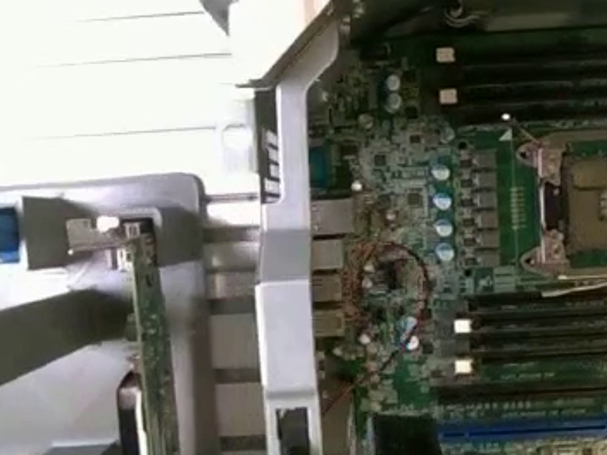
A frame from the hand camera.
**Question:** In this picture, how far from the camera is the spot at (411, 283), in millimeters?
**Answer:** Around 354 millimeters

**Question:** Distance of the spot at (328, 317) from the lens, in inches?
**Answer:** Around 13.5 inches

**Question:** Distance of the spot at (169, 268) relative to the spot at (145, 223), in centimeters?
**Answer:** Around 4.9 centimeters

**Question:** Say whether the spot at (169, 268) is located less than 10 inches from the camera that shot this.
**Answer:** No

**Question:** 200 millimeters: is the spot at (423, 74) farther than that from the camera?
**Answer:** Yes

